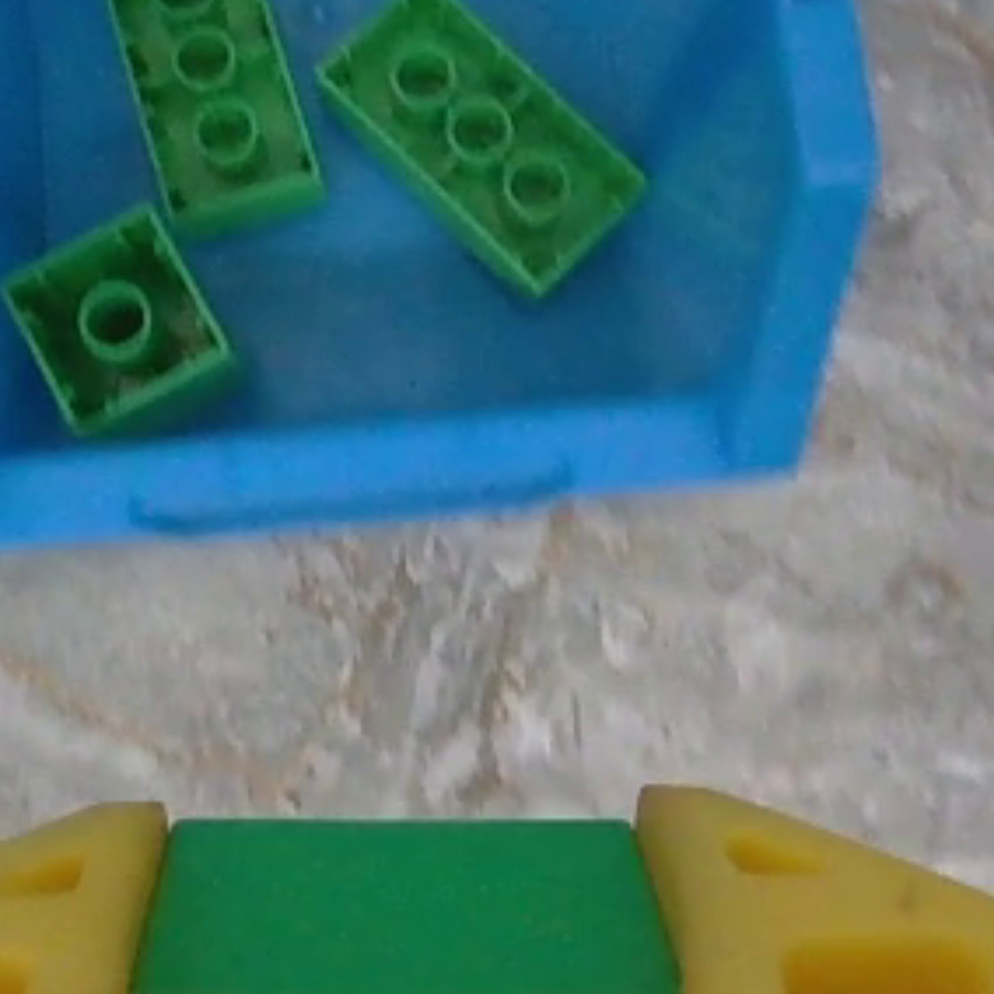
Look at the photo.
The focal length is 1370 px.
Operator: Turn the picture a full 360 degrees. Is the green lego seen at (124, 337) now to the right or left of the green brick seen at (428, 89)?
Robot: left
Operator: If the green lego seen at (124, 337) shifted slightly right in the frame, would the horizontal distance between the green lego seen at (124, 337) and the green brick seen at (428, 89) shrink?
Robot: yes
